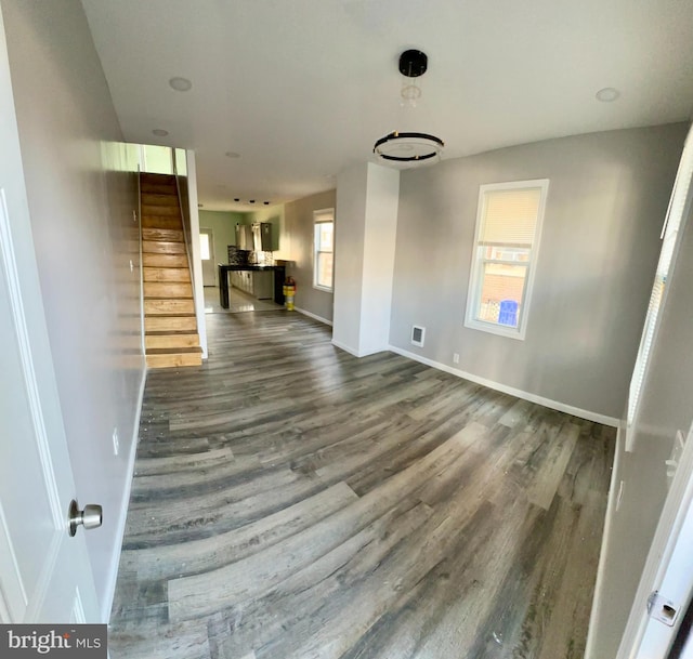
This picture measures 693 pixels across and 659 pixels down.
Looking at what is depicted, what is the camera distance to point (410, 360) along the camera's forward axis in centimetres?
469

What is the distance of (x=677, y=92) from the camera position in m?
2.14

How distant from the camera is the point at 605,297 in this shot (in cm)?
297

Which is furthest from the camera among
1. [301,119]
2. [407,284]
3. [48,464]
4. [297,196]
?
[297,196]

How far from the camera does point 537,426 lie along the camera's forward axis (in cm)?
304

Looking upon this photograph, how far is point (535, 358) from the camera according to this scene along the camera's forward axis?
3471 mm

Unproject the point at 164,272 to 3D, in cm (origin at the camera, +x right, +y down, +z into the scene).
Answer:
(-285, -90, 503)

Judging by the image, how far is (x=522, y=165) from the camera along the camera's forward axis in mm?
3348

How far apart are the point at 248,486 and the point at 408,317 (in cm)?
328

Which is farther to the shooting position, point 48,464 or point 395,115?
point 395,115

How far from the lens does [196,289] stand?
451 centimetres

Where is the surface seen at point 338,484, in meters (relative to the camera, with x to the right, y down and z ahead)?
(-0.06, 1.06, 2.19)

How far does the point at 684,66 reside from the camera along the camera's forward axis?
6.23 ft

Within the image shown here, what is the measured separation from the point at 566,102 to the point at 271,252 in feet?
26.1

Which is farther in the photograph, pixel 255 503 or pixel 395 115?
pixel 395 115

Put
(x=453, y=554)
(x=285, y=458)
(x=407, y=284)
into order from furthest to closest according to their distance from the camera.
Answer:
(x=407, y=284)
(x=285, y=458)
(x=453, y=554)

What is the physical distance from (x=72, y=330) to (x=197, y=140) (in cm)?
328

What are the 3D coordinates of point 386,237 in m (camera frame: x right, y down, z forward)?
(0.57, -1.33, 4.66)

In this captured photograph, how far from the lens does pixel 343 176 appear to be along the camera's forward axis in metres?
4.70

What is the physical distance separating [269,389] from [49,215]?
9.06 ft

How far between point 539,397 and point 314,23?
374 centimetres

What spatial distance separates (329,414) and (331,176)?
12.6ft
